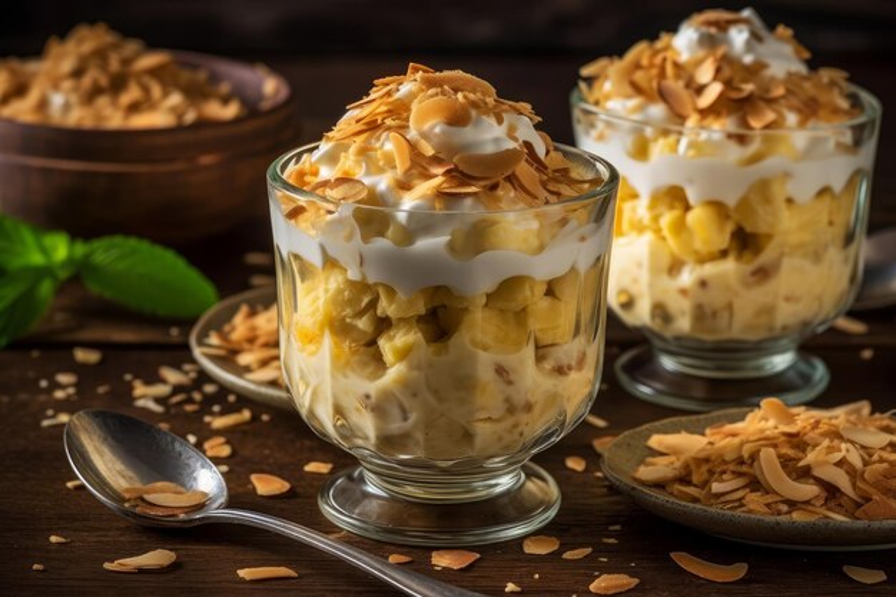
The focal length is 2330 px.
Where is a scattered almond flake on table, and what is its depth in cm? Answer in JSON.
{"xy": [709, 567], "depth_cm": 59.9}
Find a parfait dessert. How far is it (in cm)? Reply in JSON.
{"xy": [441, 301], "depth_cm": 58.8}
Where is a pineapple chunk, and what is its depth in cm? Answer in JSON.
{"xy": [495, 329], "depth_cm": 59.1}
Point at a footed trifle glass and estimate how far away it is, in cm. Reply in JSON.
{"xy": [729, 208], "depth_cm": 70.8}
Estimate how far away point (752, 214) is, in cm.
70.7
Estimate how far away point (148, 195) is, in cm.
84.4
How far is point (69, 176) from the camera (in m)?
0.837
